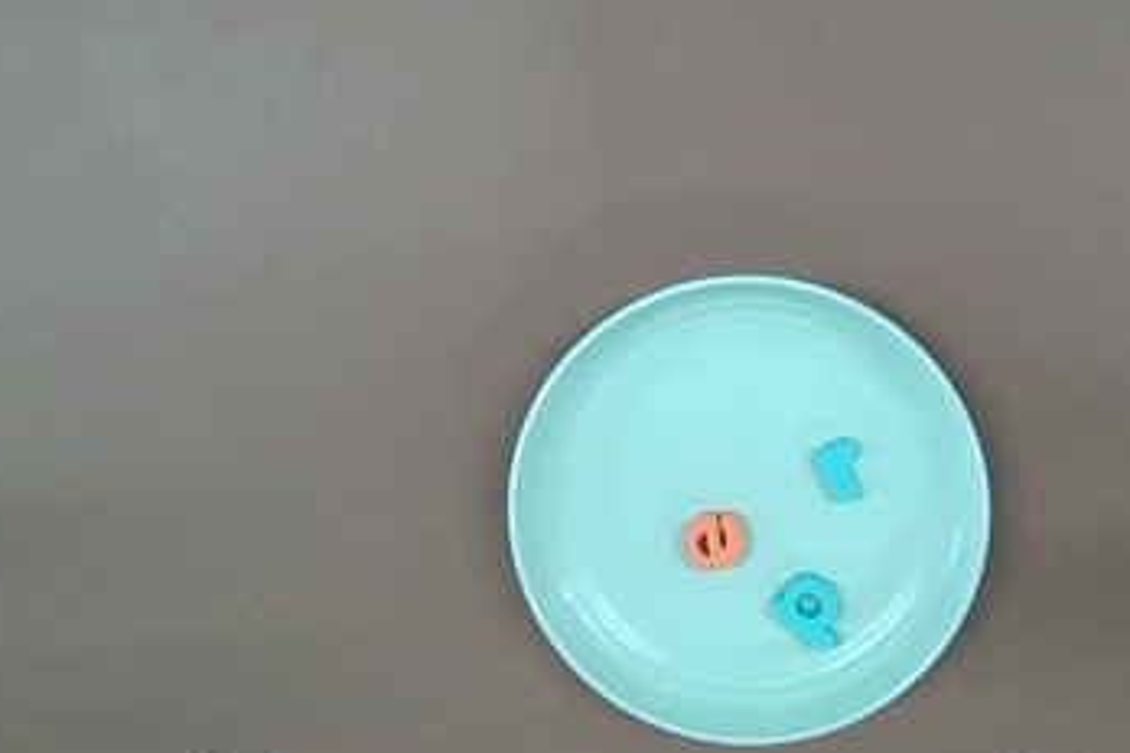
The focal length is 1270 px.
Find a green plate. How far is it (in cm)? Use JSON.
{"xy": [633, 448], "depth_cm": 54.0}
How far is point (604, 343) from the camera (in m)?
0.519
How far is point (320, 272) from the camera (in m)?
0.542
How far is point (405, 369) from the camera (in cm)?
54.6
